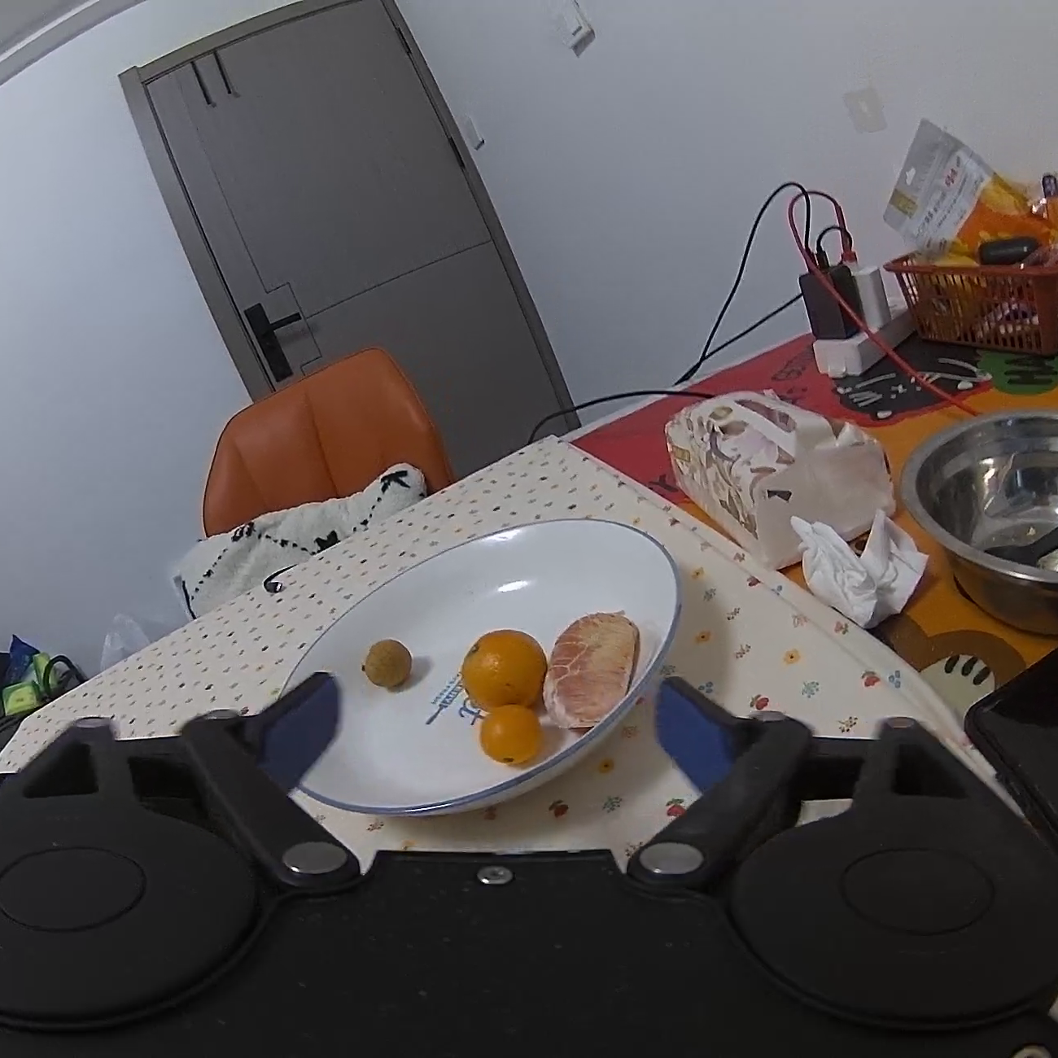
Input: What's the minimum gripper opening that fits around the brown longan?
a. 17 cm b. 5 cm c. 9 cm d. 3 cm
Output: d
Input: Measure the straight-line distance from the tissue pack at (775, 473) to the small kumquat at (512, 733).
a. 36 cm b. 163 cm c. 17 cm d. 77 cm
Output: c
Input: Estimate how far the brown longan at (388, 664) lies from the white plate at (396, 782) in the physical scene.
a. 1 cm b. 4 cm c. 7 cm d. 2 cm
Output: c
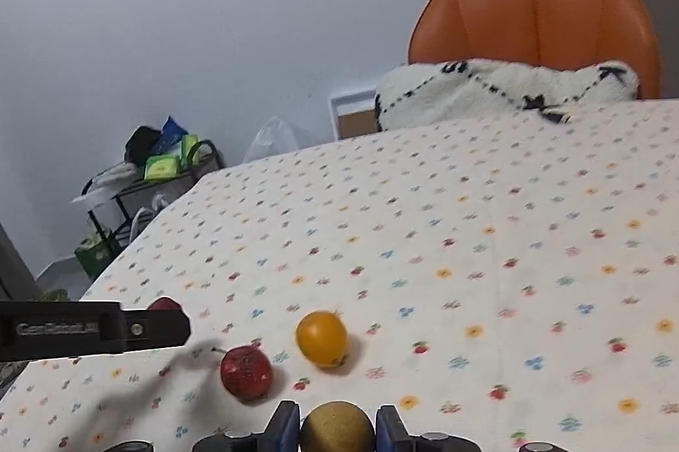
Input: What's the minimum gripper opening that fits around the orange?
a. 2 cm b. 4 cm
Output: a
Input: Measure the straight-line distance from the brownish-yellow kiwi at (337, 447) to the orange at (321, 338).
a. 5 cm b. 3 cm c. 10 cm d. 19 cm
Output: c
